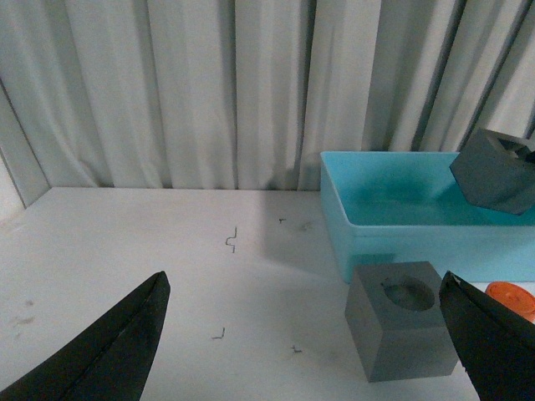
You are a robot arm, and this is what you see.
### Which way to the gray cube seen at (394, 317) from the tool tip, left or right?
To grasp the gray cube seen at (394, 317), the jaws have to slide right.

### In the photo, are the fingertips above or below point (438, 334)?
In the photo, the fingertips are above point (438, 334).

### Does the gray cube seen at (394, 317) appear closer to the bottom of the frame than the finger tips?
Yes.

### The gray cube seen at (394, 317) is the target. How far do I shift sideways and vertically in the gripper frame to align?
To center the gray cube seen at (394, 317) on the tool axis, the gripper moves 0.110m right and 0.176m down.

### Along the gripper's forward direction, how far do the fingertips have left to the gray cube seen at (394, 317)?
The axial distance from the jaws to the gray cube seen at (394, 317) is 0.138m.

